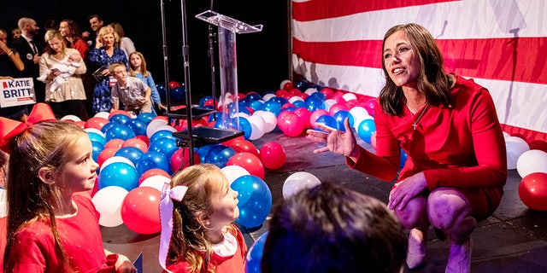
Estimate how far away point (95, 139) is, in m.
3.832
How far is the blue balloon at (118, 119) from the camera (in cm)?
453.1
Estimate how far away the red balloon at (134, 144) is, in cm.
365.6
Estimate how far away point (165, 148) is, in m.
3.541
